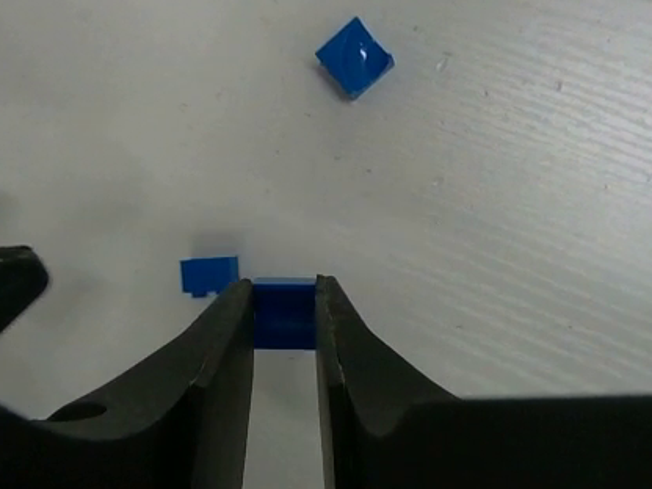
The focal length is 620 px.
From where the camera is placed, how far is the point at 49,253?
0.199m

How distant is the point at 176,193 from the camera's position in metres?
0.190

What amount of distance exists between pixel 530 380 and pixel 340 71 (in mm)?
100

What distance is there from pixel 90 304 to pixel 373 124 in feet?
0.348

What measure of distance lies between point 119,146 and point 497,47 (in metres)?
0.118

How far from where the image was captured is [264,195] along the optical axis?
0.608ft

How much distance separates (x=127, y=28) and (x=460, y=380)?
147mm

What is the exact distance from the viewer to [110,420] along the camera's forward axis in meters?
0.069

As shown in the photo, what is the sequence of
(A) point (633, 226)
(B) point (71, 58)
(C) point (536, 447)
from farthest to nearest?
(B) point (71, 58) → (A) point (633, 226) → (C) point (536, 447)

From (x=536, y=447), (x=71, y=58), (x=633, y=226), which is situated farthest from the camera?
(x=71, y=58)

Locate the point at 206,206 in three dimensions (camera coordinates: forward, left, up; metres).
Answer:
(0.189, 0.037, 0.012)

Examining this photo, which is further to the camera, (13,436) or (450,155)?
(450,155)

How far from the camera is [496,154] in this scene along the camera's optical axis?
0.173m

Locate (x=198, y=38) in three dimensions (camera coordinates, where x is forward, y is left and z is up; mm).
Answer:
(187, 40, 64)

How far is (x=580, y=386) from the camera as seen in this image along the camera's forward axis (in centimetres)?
17.1

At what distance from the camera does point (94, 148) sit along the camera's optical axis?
0.195m

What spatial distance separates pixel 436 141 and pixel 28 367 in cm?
14.9

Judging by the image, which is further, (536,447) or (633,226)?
(633,226)

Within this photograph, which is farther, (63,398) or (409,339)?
(63,398)

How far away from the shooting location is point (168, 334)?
19.3cm

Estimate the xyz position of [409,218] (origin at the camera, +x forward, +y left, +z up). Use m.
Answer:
(0.178, -0.024, 0.008)

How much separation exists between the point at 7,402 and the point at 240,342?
0.440 ft

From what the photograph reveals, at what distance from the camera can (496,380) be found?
175 mm
